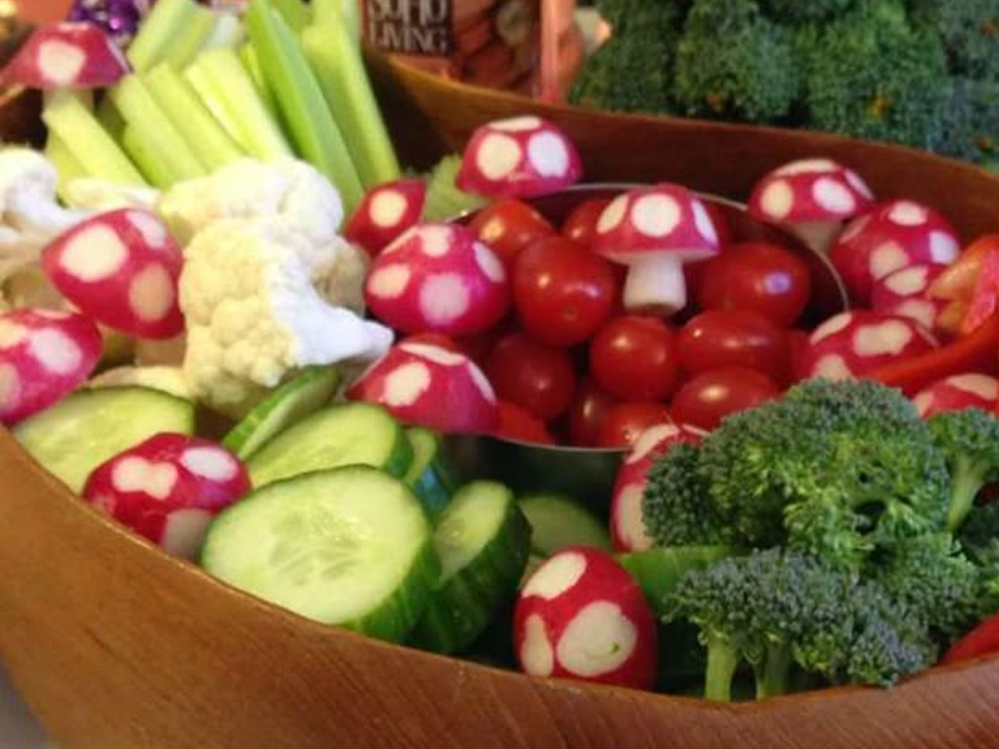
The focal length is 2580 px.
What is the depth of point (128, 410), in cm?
57.8
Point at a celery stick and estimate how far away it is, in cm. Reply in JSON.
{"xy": [300, 99], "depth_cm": 69.9}
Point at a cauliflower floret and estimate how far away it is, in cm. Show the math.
Position in the image: (260, 313)
Endpoints: (184, 260), (370, 362)
Size in the image = √((370 - 184)² + (362 - 260)²) = 212 px
Physical size ≈ 4.9 cm
Distance from the camera = focal length × physical size / size in the image = 2580 × 4.9 / 212 = 59.6 cm
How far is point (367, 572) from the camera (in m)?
0.51
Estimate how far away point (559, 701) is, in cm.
47.4
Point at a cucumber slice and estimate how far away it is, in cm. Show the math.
Position in the image: (330, 549)
Endpoints: (208, 530), (436, 567)
Size in the image = √((436 - 208)² + (567 - 530)²) = 231 px
Physical size ≈ 4.6 cm
Distance from the camera = focal length × physical size / size in the image = 2580 × 4.6 / 231 = 51.4 cm
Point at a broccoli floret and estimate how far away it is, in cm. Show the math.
Position in the image: (793, 623)
Endpoints: (667, 604), (935, 652)
Size in the image = √((935 - 667)² + (652 - 604)²) = 272 px
Physical size ≈ 5.1 cm
Distance from the camera = focal length × physical size / size in the image = 2580 × 5.1 / 272 = 48.4 cm
